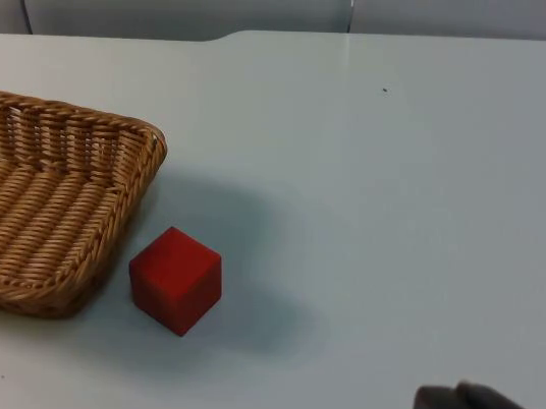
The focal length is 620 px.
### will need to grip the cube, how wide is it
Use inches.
2.7 inches

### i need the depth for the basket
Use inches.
21.4 inches

